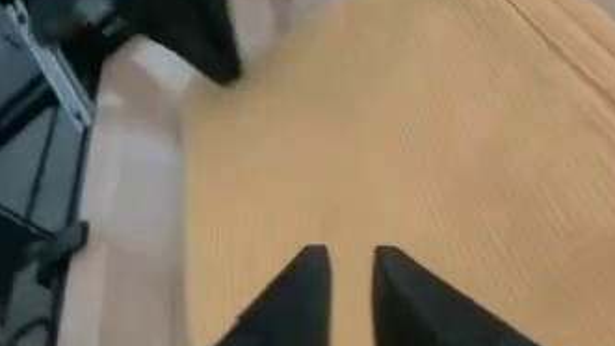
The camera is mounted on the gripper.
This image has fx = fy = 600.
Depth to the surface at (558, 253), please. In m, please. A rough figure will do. 0.23 m or so.
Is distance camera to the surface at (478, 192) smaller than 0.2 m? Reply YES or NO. NO
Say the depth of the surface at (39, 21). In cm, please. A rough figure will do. I'd estimate 34 cm.
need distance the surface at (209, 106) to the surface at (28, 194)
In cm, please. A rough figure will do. Around 242 cm, point to point.
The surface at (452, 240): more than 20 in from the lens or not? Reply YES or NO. NO
